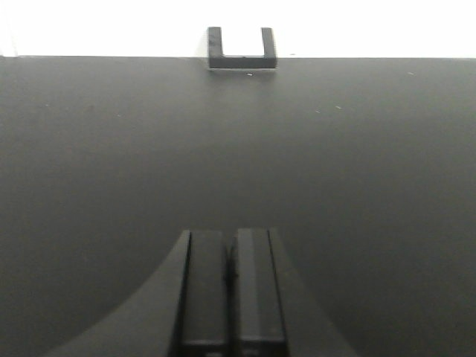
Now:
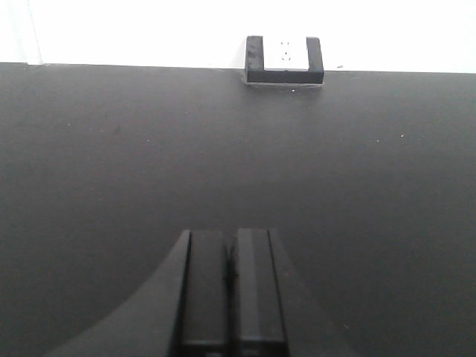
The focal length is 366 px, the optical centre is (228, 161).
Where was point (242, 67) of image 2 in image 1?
[204, 54]
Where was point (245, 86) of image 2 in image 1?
[208, 72]
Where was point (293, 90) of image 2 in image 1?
[250, 74]
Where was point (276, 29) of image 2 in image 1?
[234, 20]
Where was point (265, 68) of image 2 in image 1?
[225, 55]
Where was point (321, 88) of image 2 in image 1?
[275, 72]
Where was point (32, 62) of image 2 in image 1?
[7, 54]
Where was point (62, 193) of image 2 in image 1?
[47, 156]
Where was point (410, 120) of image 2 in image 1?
[348, 95]
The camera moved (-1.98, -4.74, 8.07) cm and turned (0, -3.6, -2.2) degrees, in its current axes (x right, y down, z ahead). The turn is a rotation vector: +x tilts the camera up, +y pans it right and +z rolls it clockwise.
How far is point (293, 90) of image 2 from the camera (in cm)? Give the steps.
In image 1: (250, 74)
Lens distortion: small
Corrected for the turn = (250, 74) rotated by (0, 3.6, 2.2) degrees = (277, 75)
Parallax in x = 277 - 293 = -16 px
Pixels from centre = 277 - 228 = 49 px
Depth = (focal length · move right - pixels from centre · move ahead) / parallax = (366 · (-1.98) - 49 · 8.07) / (-16) = (-724.68 - 395.43) / (-16) = -1120.11 / (-16) = 70.0 cm
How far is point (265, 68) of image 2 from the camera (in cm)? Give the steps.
In image 1: (225, 55)
Lens distortion: small
Corrected for the turn = (225, 55) rotated by (0, 3.6, 2.2) degrees = (252, 55)
Parallax in x = 252 - 265 = -13 px
Pixels from centre = 252 - 228 = 24 px
Depth = (focal length · move right - pixels from centre · move ahead) / parallax = (366 · (-1.98) - 24 · 8.07) / (-13) = (-724.68 - 193.68) / (-13) = -918.36 / (-13) = 70.6 cm
